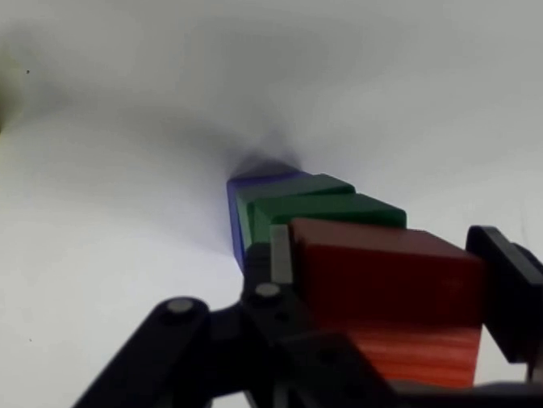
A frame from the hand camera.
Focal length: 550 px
[INFO] additional distance the spot at x=8, y=325 beyond the spot at x=251, y=317: 0.208 m.
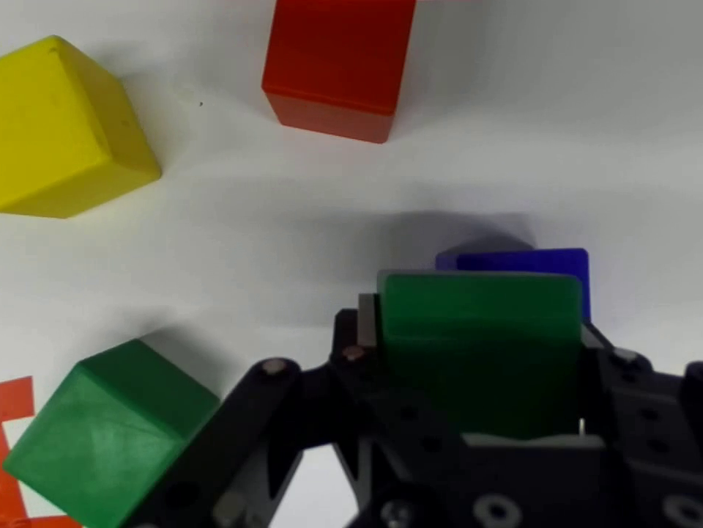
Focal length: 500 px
[INFO] additional distance the spot at x=70, y=48 beyond the spot at x=384, y=454: 0.096 m.
